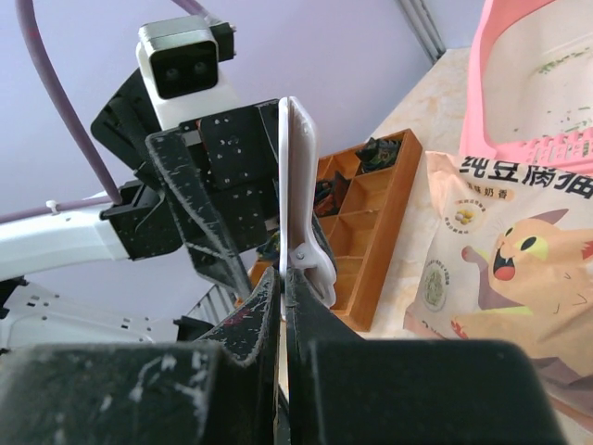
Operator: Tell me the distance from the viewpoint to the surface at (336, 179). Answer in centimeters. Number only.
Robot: 60.9
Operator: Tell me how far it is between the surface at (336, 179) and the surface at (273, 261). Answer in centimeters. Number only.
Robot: 17.7
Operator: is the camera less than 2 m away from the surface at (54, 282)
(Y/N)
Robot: Y
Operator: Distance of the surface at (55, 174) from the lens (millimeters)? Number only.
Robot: 617
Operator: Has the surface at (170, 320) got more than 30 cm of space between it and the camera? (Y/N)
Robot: Y
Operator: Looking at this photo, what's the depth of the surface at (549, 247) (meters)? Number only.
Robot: 0.262
